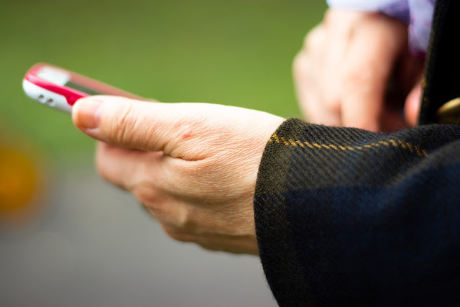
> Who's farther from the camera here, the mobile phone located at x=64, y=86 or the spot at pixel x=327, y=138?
Farther: the mobile phone located at x=64, y=86
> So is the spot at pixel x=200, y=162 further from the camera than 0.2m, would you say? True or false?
True.
